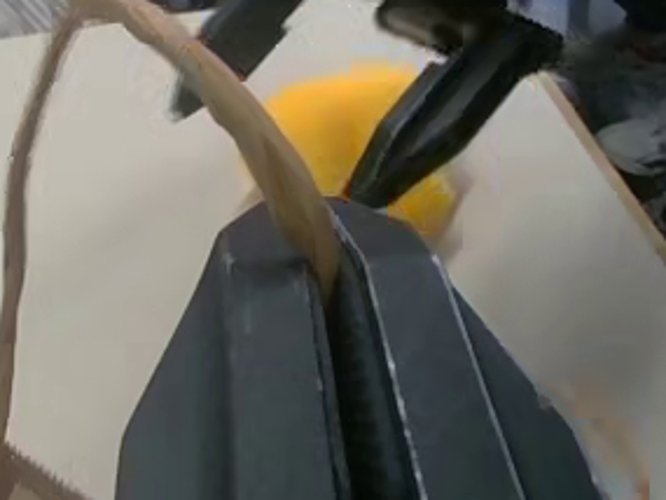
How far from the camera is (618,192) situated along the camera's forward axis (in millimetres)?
493

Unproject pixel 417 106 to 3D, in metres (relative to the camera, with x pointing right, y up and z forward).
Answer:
(0.025, 0.043, 0.278)

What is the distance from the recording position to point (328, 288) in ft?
0.259

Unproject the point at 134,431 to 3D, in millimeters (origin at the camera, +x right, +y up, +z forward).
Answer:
(-14, -13, 67)

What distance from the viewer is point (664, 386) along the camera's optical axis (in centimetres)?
38.7

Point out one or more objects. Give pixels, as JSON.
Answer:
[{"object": "twine handle", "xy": [17, 176]}]

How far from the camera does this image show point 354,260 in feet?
0.260

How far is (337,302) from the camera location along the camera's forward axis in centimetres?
7.8

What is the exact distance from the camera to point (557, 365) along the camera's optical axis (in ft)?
1.320

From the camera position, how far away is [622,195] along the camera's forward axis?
492 millimetres

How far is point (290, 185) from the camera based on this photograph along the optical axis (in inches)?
3.17
